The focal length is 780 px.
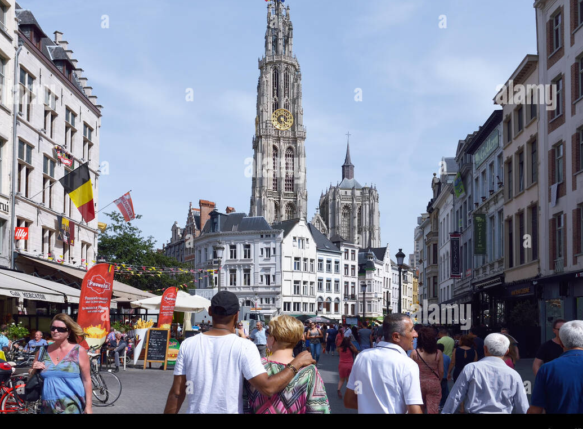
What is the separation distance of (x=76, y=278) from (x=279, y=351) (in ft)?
101

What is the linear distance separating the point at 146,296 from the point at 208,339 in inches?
1149

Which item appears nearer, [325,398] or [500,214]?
[325,398]

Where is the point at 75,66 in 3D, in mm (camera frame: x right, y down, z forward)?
(-11629, -7937, 41415)

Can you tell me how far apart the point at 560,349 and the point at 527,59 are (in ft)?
80.4

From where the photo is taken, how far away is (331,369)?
29019 millimetres

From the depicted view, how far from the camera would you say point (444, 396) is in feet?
41.4

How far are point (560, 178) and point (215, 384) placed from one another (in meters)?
25.9

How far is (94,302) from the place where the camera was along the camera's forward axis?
17431 mm

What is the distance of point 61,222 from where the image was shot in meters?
36.7

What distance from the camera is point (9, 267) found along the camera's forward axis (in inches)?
1156

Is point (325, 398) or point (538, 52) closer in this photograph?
point (325, 398)

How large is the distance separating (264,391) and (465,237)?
46.3m

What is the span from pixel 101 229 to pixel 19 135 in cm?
2871

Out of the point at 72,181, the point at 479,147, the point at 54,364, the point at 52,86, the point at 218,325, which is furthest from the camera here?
the point at 479,147

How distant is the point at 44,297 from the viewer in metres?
22.6

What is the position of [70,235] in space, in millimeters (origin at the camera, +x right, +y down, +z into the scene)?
(-10891, 1038, 38091)

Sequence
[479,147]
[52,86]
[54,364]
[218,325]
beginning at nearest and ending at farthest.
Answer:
[218,325] < [54,364] < [52,86] < [479,147]

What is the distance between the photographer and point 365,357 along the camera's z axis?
5776 mm

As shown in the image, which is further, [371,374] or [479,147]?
[479,147]

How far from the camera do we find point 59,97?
36239mm

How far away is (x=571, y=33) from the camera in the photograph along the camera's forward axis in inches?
1080

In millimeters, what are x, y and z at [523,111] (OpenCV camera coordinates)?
(10145, -4493, 34158)
